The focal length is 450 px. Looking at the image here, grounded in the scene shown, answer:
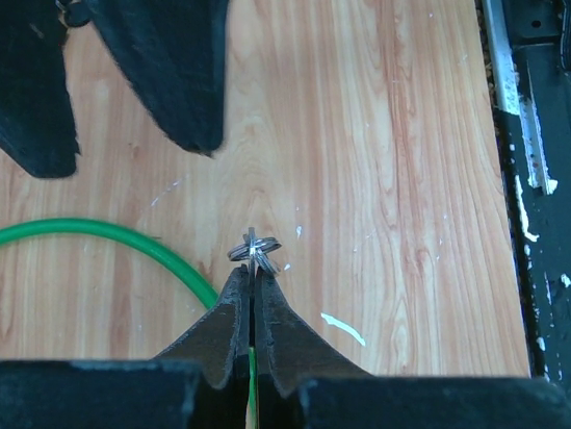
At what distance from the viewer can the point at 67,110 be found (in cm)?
11.6

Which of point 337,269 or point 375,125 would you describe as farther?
point 375,125

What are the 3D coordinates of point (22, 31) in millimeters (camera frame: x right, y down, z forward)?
(-64, -45, 106)

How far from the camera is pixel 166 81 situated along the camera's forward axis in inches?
3.19

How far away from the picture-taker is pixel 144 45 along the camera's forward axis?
76 millimetres

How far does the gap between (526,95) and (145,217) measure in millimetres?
285

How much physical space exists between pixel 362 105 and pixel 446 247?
0.117 meters

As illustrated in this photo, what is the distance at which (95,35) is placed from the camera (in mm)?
375

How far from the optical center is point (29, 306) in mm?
319

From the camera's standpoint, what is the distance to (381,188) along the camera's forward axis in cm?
31.7

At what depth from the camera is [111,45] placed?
0.077 metres

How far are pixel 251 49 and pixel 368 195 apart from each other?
0.491ft

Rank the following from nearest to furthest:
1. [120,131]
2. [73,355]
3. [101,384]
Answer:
[101,384] < [73,355] < [120,131]

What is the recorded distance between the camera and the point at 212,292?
0.993 ft

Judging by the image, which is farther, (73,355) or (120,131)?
(120,131)

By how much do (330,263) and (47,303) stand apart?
0.683 feet

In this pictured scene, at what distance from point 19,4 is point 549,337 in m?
0.314

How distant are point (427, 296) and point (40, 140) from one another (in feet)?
0.829

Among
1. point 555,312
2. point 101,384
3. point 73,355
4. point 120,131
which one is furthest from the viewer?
point 120,131

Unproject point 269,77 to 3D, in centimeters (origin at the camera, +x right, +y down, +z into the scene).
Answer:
(-1.3, -10.5, 34.8)

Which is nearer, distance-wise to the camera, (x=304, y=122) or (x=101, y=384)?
(x=101, y=384)

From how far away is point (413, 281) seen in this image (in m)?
0.299

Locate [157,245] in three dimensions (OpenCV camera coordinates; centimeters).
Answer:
(-9.1, 2.2, 31.4)
